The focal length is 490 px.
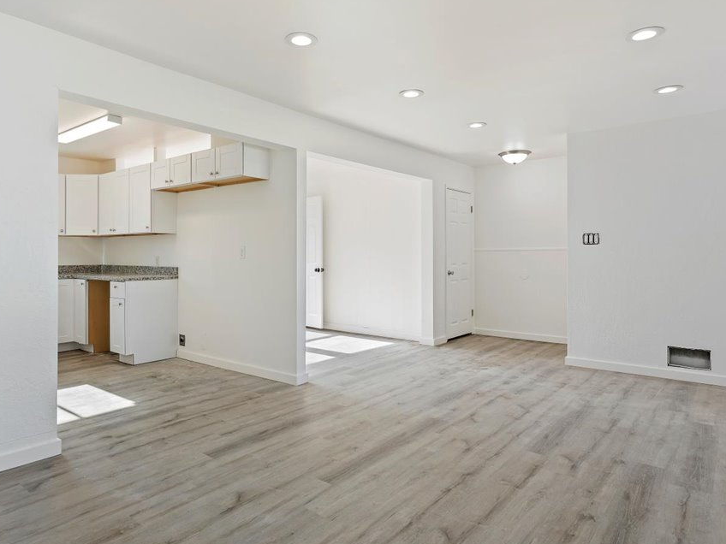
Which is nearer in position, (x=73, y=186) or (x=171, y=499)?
(x=171, y=499)

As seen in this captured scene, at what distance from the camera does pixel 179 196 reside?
5.65 metres

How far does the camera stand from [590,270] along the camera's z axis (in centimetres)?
538

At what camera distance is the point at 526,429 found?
345cm

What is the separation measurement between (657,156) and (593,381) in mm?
2283

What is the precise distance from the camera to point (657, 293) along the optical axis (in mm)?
5024

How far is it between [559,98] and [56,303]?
408 cm

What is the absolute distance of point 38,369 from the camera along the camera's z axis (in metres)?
2.75

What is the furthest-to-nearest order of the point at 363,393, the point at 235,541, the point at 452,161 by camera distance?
the point at 452,161 → the point at 363,393 → the point at 235,541

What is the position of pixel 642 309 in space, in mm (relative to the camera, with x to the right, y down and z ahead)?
(2784, 365, 5110)

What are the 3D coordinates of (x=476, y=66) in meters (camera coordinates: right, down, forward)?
(0.78, -1.44, 3.43)

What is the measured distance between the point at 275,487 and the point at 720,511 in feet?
6.88

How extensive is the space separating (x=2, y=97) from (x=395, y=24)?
7.31 feet

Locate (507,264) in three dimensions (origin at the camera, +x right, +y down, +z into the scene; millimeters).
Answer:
(2072, -115, 7261)

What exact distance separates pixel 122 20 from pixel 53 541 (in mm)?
2609

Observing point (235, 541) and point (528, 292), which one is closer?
point (235, 541)

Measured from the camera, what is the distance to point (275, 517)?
224 cm

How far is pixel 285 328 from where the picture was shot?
4.57 metres

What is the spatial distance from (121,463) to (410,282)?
15.6 feet

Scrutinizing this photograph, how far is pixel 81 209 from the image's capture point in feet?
19.9

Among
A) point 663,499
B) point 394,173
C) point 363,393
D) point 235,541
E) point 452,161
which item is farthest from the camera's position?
point 452,161

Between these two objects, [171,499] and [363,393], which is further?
[363,393]

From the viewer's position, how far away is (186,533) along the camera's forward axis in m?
2.10
